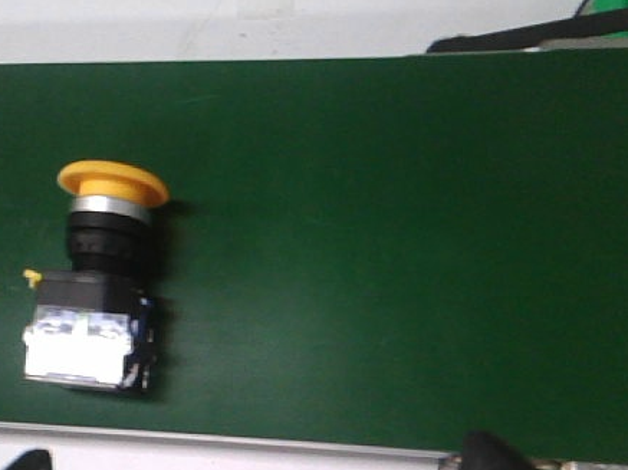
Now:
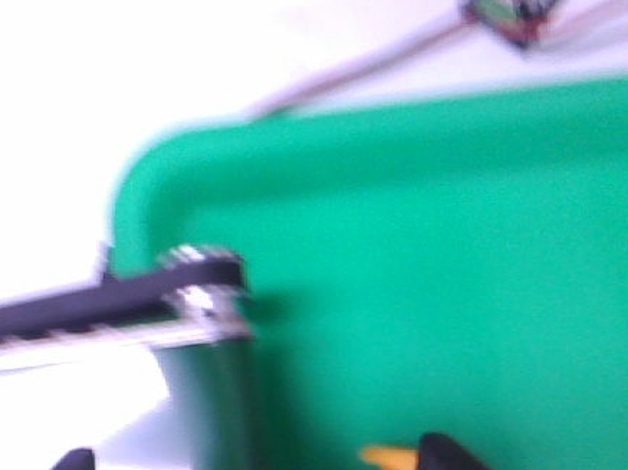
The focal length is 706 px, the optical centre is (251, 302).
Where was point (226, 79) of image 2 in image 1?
out of view
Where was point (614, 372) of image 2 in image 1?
out of view
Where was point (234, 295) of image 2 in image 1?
out of view
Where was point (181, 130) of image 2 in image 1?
out of view
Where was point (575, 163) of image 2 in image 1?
out of view
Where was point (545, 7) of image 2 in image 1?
out of view
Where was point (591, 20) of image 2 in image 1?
out of view
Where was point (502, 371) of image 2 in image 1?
out of view
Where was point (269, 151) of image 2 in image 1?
out of view
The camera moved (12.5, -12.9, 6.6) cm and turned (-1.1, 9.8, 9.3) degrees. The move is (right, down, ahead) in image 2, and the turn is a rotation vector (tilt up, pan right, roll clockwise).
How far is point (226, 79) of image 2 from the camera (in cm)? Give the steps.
Match in image 1: out of view, so can't triangulate
Estimated depth ≈ 31.2 cm
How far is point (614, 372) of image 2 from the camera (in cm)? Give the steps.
Match in image 1: out of view, so can't triangulate
Estimated depth ≈ 27.7 cm
